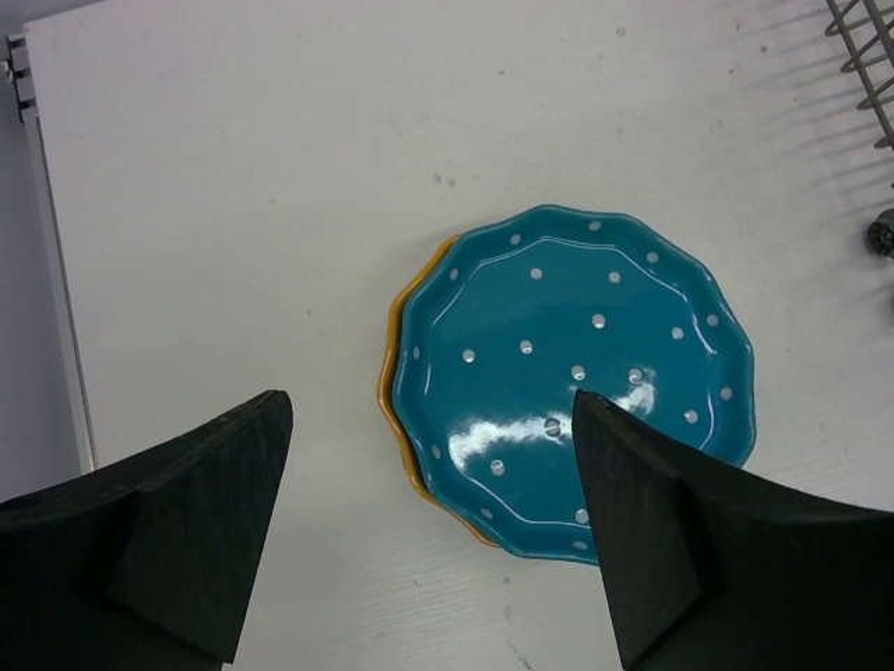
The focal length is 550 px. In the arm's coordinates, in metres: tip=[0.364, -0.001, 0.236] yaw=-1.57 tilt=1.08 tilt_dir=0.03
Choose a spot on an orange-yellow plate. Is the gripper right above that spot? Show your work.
Orange-yellow plate: at (387, 380)
Spot straight below the gripper: (456, 424)
Gap right in the picture ~ -0.036 m
Gap up in the picture ~ 0.023 m
Picture right, in the arm's axes = (cos(yaw), sin(yaw)) = (cos(-1.57), sin(-1.57)) = (0.001, -1.000)
Picture up, in the arm's axes = (-sin(yaw), cos(yaw)) = (1.000, 0.001)
Move = gap right * picture right + gap up * picture up = -0.036 * (0.001, -1.000) + 0.023 * (1.000, 0.001) = (0.023, 0.036) m
Goal = tip + move = (0.364, -0.001) + (0.023, 0.036) = (0.387, 0.035) m
Length of the move = sqrt(0.023**2 + 0.036**2) = 0.043 m
Lined up (within 0.02 m)? 0.043 >= 0.02, so no
